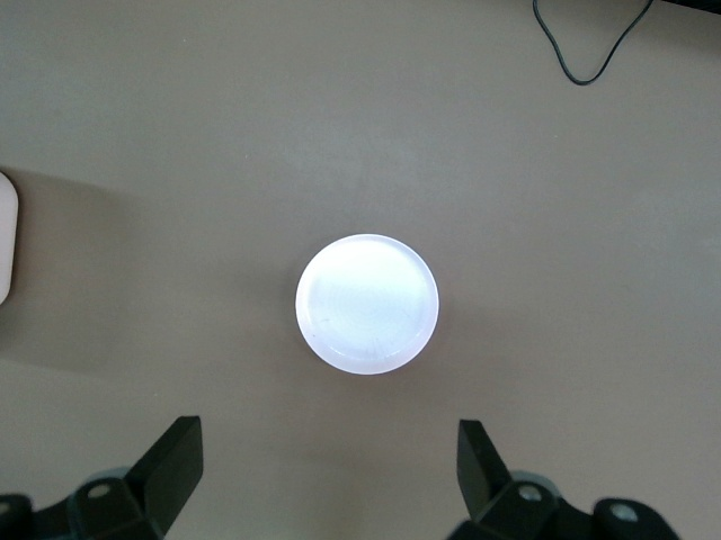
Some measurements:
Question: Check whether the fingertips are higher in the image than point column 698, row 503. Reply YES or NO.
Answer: YES.

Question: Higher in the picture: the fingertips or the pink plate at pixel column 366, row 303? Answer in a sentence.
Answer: In the picture, the pink plate at pixel column 366, row 303 appears higher than the fingertips.

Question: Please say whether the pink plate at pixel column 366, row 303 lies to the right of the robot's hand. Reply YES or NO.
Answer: YES

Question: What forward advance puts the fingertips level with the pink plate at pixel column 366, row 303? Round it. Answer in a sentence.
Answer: Ignoring sideways offset, the pink plate at pixel column 366, row 303 is ahead of the fingertips along the gripper's axis by 41 cm.

